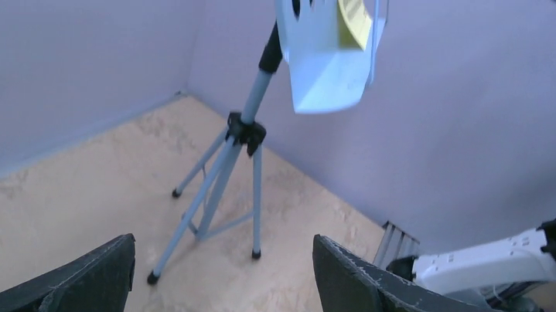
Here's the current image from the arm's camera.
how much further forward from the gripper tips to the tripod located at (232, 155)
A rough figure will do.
28 cm
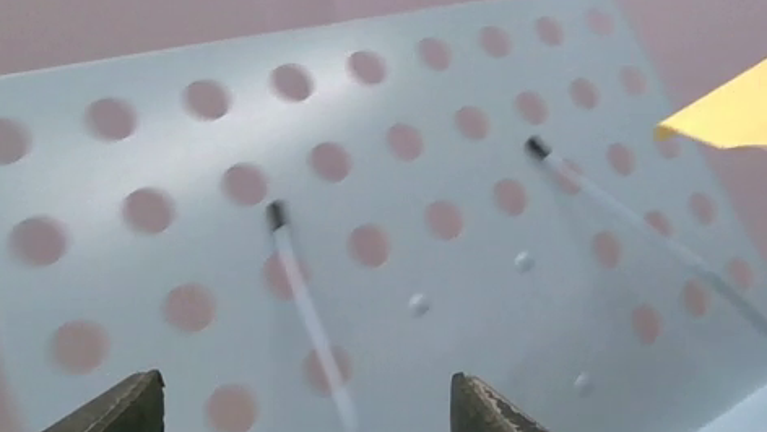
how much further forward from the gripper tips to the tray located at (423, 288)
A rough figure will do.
13 cm
